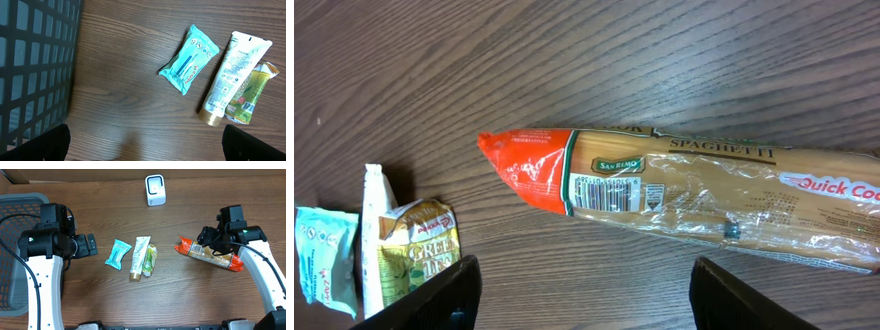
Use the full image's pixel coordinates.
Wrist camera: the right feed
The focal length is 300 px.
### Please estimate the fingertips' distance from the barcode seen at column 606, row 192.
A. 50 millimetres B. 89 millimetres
B.

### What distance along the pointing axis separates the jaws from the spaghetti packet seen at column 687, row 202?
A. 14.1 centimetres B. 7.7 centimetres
B.

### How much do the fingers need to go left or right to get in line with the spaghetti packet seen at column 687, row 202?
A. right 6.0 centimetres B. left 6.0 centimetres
A.

